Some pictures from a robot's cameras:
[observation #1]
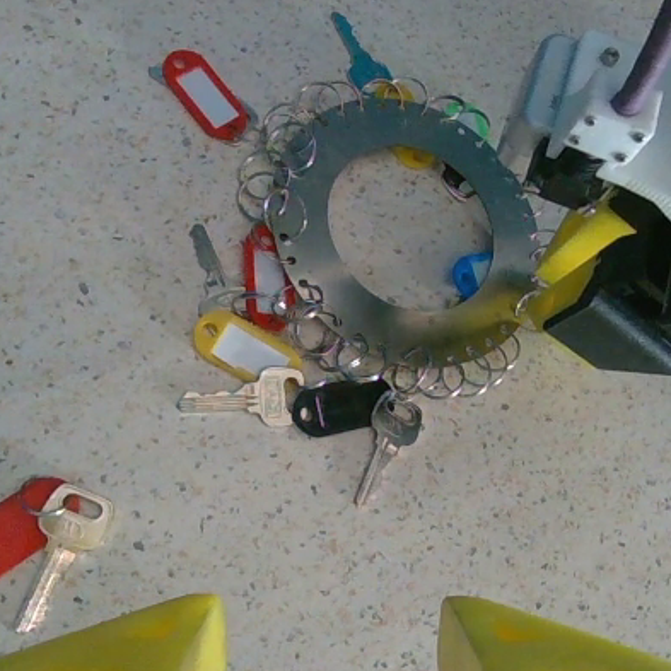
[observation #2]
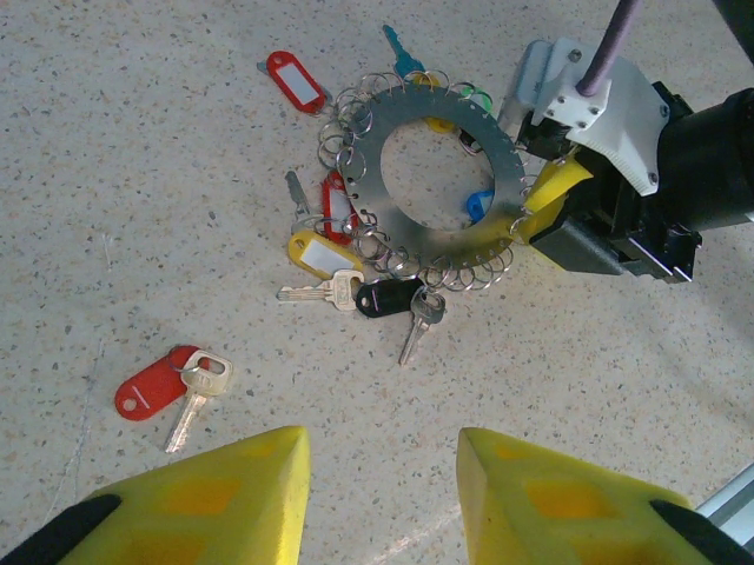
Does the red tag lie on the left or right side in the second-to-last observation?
Left.
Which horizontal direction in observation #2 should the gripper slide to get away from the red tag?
Right.
